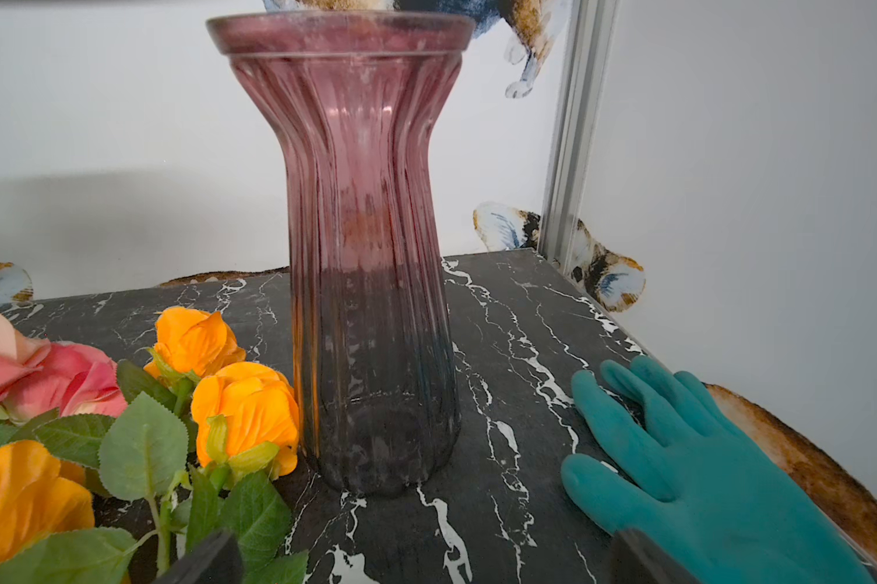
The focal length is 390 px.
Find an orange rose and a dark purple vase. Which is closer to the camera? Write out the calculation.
Orange rose: pixel (195, 346), depth ~ 27.8 cm
Dark purple vase: pixel (347, 80), depth ~ 12.3 cm
Comparison: 12.3 < 27.8
Closer to the camera: dark purple vase
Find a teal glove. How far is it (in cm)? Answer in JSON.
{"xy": [712, 499], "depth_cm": 20.8}
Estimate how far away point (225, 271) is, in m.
0.493
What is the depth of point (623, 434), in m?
0.244
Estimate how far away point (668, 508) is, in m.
0.200
